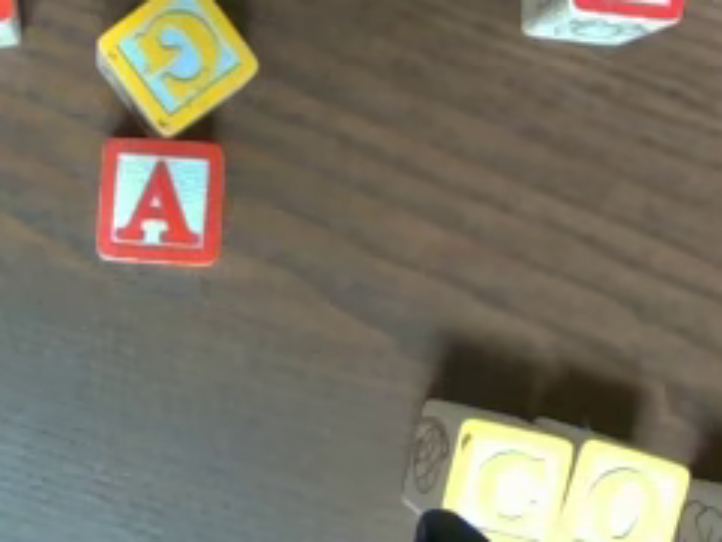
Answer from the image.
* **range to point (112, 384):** 10.3 inches.
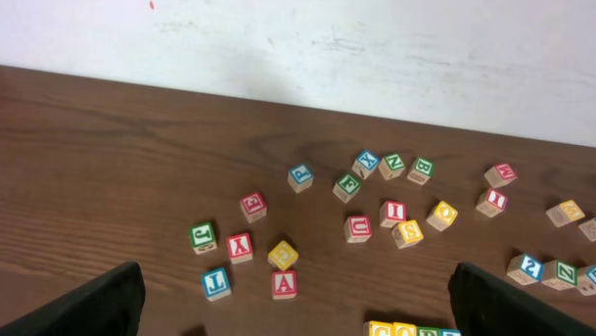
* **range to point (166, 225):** 18.2 inches.
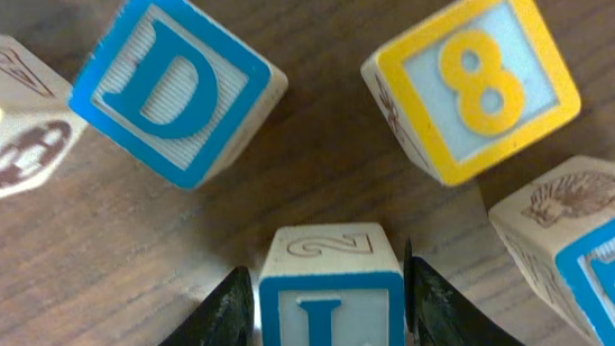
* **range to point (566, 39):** 3.6 inches.
